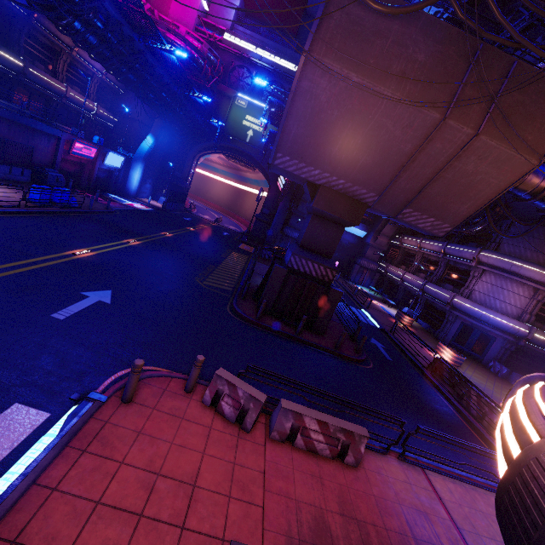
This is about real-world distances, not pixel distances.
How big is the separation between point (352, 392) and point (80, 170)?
32946 millimetres

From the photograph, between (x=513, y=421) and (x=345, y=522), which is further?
(x=345, y=522)

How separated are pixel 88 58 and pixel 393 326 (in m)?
41.2

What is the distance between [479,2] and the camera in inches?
1661

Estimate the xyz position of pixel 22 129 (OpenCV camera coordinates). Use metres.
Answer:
(-18.63, -10.70, 20.31)

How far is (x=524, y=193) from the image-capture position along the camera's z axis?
13.3 m

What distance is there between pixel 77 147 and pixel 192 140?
17.9 m

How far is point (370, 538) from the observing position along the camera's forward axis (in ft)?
18.0

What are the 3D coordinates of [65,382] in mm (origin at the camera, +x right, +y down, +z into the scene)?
(-4821, 2564, 6336)

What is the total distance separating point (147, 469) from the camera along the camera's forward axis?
16.6 ft

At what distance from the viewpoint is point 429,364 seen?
54.3ft

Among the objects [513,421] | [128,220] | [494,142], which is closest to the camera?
[513,421]

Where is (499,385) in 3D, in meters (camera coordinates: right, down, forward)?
(16.51, 8.21, 19.83)

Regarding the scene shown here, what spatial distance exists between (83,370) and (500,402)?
21458mm

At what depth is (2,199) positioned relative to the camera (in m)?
15.7

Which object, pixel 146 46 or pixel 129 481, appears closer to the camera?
pixel 129 481

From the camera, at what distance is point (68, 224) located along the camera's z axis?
658 inches

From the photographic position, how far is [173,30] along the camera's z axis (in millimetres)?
28547

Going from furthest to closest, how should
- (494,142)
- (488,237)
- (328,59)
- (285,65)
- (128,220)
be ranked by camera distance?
(285,65)
(488,237)
(128,220)
(494,142)
(328,59)

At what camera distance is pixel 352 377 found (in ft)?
40.4

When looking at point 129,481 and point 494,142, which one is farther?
point 494,142

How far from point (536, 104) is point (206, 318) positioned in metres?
15.4

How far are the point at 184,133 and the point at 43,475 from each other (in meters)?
41.0
